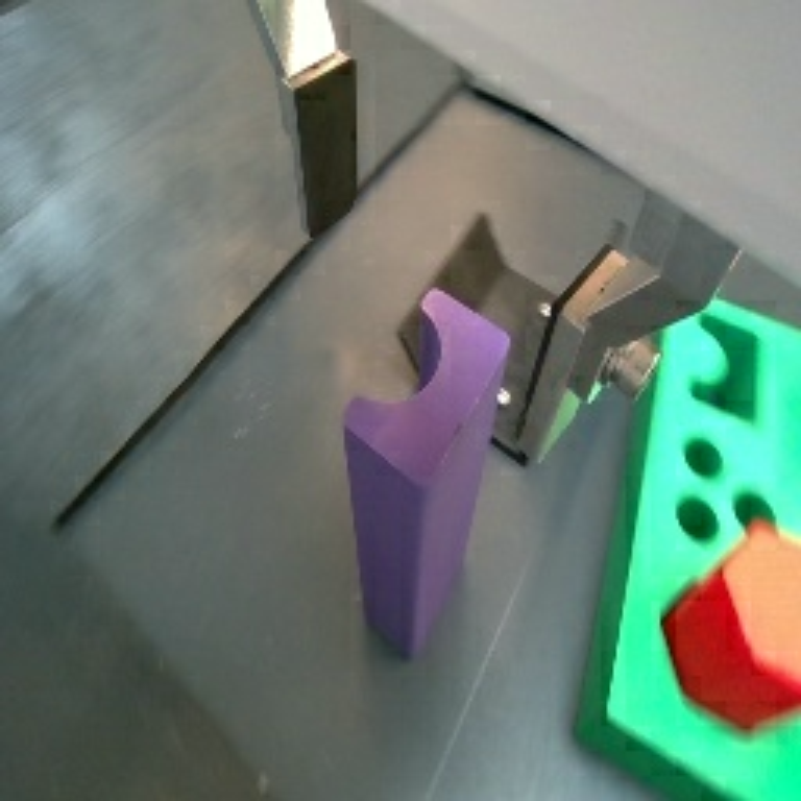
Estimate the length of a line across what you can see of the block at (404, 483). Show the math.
Actual size ~ 15.0 cm
Opposite edges: (374, 626), (445, 296)
Size in pixels = sqrt((445 - 374)**2 + (626 - 296)**2) = 338 px
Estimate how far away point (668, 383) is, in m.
0.296
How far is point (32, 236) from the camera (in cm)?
30.3
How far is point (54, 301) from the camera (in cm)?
30.7
